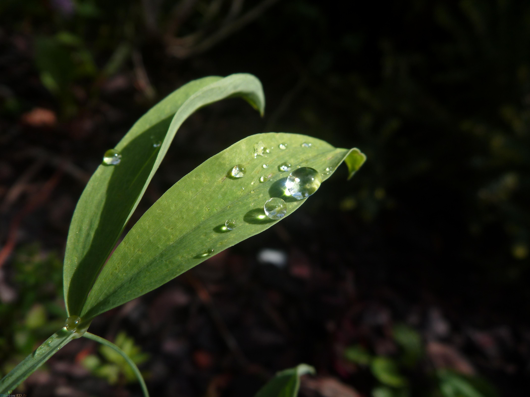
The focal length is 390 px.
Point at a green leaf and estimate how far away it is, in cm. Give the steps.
Pixel: (206, 215)
Endpoints: (81, 313), (316, 139)
Size in the image = √((316 - 81)² + (313 - 139)²) = 292 px
Physical size ≈ 4.7 cm
Depth = focal length × physical size / size in the image = 390 × 4.7 / 292 = 6.3 cm
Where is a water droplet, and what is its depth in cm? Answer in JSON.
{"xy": [303, 182], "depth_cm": 6.6}
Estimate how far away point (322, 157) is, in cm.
6.9
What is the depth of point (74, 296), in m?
0.066
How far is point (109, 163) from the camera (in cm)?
7.4
